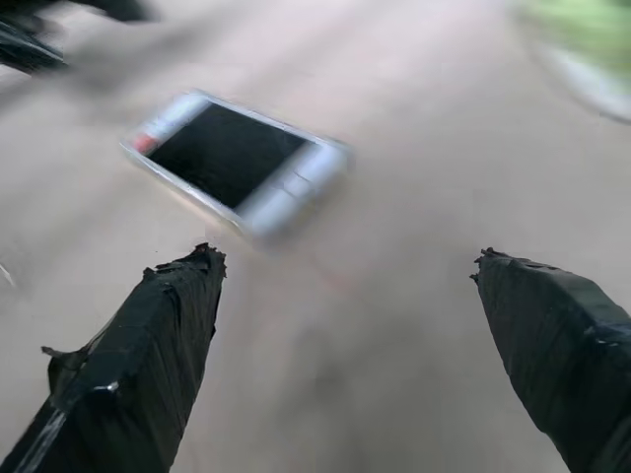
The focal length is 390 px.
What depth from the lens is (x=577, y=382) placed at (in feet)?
0.21

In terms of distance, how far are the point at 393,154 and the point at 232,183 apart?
7.5 cm

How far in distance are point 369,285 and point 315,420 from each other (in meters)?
0.05

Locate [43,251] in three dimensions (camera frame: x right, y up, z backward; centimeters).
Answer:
(-13.3, -0.7, -19.2)

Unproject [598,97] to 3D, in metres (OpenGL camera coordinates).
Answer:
(0.119, 0.058, -0.159)

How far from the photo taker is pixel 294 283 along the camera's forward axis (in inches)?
5.80

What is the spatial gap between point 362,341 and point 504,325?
49 millimetres

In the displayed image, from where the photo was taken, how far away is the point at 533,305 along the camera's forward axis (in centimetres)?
7.5

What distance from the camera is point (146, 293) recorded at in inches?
2.73

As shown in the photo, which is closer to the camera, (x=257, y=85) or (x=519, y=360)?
(x=519, y=360)

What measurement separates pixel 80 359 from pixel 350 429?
78 millimetres

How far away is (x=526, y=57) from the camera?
185mm

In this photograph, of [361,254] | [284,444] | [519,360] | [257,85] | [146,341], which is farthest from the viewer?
[257,85]

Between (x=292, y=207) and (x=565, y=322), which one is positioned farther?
(x=292, y=207)

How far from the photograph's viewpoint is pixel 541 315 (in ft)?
0.24

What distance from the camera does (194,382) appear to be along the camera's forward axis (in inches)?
3.14

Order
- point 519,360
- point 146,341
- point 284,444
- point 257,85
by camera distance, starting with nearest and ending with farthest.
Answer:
point 146,341 < point 519,360 < point 284,444 < point 257,85

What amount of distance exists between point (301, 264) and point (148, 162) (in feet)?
0.38

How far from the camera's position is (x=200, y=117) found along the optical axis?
222 millimetres

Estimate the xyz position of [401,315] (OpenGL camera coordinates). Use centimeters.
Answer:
(2.9, -2.5, -12.5)

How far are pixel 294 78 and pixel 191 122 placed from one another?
0.220 ft

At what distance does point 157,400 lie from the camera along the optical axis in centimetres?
6.3

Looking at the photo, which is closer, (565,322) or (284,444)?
(565,322)
